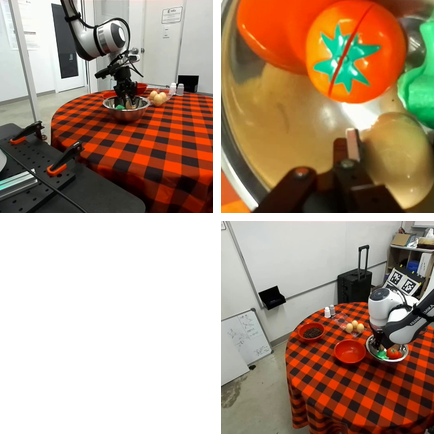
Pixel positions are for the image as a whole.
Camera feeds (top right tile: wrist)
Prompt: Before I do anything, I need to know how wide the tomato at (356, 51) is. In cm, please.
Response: In reality, the tomato at (356, 51) is 5.6 centimetres wide.

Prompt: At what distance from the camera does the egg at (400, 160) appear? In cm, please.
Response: The camera sees the egg at (400, 160) at a depth of 14.4 centimetres.

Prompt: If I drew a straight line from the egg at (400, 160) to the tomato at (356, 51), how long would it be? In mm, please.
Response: Between the egg at (400, 160) and the tomato at (356, 51), the distance is 60 millimetres.

